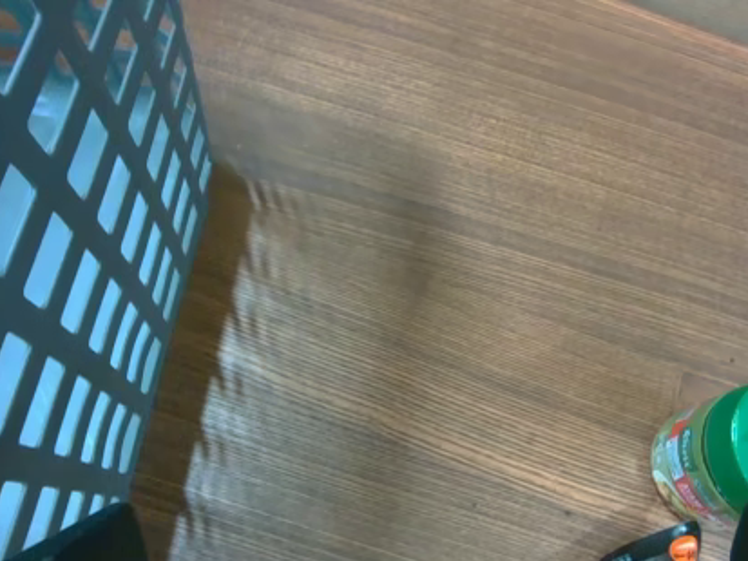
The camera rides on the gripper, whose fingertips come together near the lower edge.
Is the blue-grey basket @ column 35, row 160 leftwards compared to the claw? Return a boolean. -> True
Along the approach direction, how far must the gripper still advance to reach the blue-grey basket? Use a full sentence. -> The axial distance from the jaws to the blue-grey basket is 8.6 cm.
